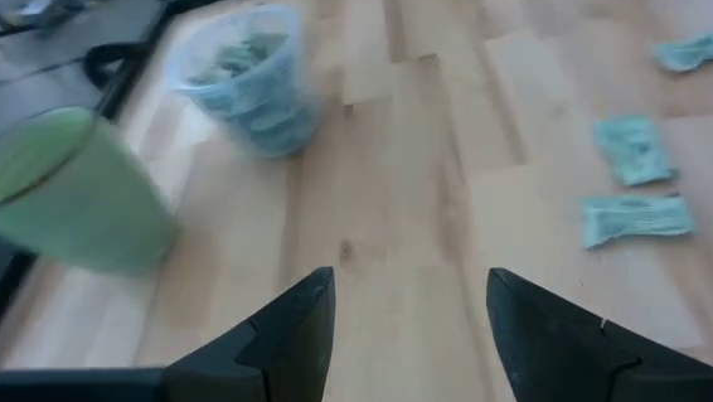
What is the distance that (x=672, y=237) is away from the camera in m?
0.21

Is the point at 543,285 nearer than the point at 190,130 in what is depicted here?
Yes

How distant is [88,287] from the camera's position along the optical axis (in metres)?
0.32

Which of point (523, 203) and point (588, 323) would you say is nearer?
point (588, 323)

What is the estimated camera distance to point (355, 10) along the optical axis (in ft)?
1.54

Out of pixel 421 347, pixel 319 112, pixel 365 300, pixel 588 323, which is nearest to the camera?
pixel 588 323

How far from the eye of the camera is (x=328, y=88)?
1.271ft

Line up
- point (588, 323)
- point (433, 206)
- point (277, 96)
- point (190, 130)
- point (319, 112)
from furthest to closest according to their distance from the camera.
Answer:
point (190, 130)
point (319, 112)
point (277, 96)
point (433, 206)
point (588, 323)

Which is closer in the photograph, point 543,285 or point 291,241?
point 543,285

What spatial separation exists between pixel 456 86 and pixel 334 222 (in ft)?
0.51

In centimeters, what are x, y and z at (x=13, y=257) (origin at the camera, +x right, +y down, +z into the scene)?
(-28.0, 4.7, 34.1)

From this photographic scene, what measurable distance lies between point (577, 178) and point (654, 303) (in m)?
0.09

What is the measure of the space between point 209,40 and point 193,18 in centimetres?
32.2

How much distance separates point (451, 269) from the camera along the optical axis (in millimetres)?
234

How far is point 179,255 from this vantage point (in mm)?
309

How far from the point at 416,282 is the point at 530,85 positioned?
185 mm

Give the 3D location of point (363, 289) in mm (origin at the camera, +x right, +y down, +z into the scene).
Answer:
(4, 53, 244)

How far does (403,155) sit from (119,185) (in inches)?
7.49

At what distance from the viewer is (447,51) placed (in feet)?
1.22

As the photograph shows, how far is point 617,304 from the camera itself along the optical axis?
0.637 ft

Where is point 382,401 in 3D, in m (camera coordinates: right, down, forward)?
(0.013, 0.101, 0.201)

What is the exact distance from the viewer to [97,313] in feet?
0.98

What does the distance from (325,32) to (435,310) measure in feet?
1.16
